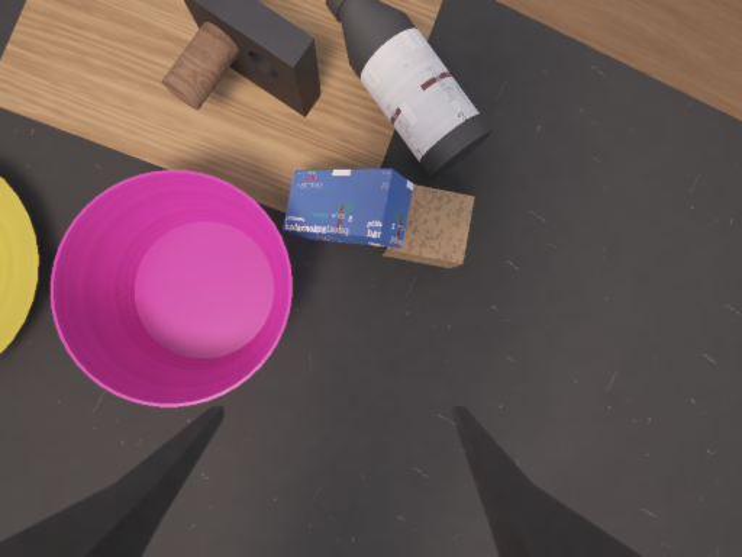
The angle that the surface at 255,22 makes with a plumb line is 90°.
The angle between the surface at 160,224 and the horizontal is 69°.
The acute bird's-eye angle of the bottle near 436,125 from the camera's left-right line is 54°.
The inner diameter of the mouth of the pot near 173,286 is 0.143m.
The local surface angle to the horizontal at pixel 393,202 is 54°.
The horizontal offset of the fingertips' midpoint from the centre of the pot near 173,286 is 0.114m.
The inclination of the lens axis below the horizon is 86°.
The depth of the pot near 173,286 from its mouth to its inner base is 0.063m.
